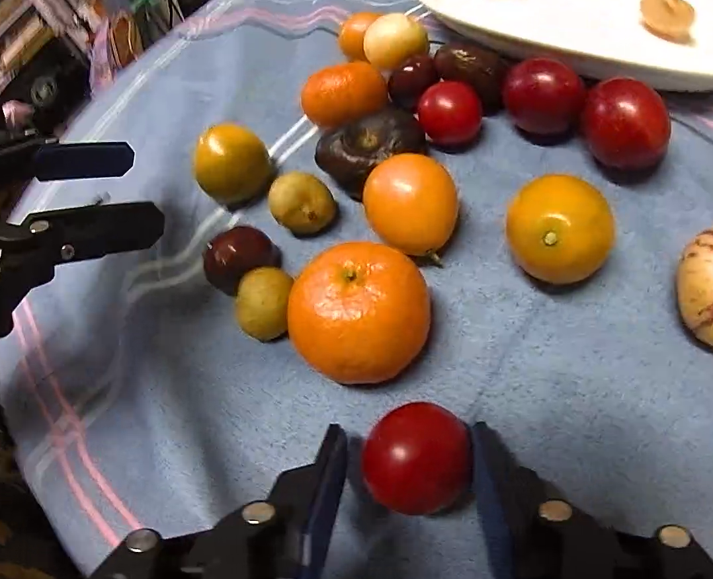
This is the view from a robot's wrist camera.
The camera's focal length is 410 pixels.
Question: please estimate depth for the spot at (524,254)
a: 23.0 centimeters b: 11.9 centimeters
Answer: b

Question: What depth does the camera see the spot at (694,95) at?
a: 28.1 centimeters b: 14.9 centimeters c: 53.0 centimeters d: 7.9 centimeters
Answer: b

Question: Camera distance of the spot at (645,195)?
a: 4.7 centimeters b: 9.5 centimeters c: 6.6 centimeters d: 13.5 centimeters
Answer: d

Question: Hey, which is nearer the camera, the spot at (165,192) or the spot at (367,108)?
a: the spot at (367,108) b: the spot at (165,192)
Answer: a

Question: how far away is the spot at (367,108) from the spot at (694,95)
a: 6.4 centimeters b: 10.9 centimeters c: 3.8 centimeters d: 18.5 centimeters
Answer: d

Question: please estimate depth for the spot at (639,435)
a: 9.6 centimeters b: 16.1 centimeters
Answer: a

